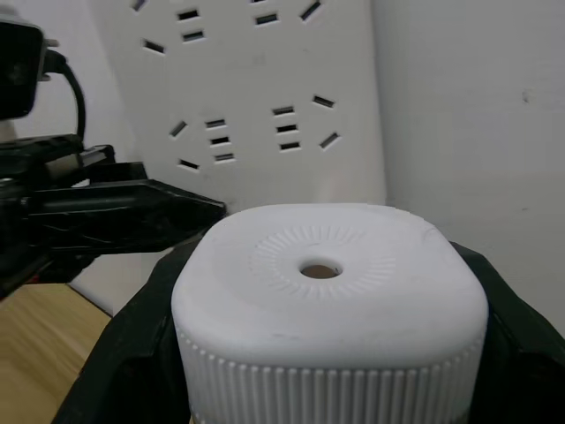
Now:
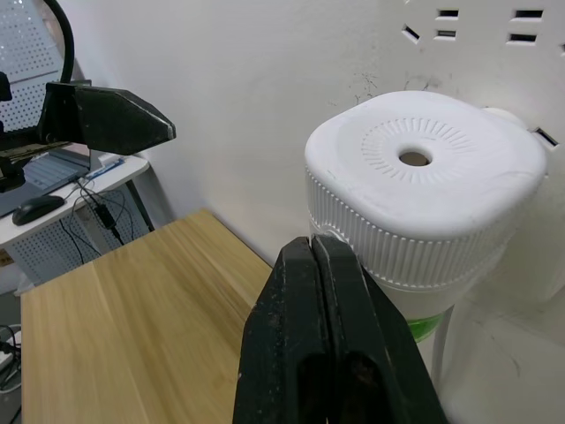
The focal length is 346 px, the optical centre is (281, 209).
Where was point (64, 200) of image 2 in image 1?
out of view
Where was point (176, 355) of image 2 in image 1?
out of view
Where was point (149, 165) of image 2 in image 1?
out of view
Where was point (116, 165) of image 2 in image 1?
out of view
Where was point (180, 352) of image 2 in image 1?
out of view
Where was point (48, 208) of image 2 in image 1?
out of view
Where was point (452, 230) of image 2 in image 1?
moved
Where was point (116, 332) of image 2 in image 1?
out of view
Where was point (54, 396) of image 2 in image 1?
out of view
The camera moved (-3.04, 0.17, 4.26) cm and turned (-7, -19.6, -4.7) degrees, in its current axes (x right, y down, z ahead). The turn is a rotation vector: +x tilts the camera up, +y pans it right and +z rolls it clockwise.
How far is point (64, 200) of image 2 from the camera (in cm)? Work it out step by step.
Match in image 1: out of view, so can't triangulate
Depth by eye ≈ 83.9 cm
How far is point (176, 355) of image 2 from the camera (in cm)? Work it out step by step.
Match in image 1: out of view, so can't triangulate
Depth by eye ≈ 37.4 cm
